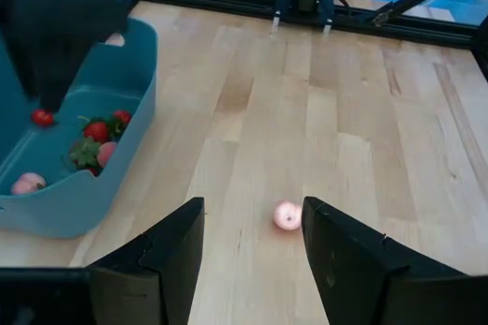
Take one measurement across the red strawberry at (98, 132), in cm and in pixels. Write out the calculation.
Actual span ≈ 3.1 cm
Endpoints: (83, 132), (109, 132)
Span in the image = 109 − 83 = 26 px
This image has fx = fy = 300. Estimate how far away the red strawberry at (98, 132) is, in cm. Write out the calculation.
Depth = focal length × actual span ÷ span in the image = 300 × 3.1 ÷ 26 = 35.8 cm
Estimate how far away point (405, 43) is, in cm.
62.1
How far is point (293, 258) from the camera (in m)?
0.330
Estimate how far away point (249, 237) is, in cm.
34.3
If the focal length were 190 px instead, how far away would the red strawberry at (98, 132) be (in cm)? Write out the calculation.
Depth = focal length × actual span ÷ span in the image = 190 × 3.1 ÷ 26 = 22.7 cm
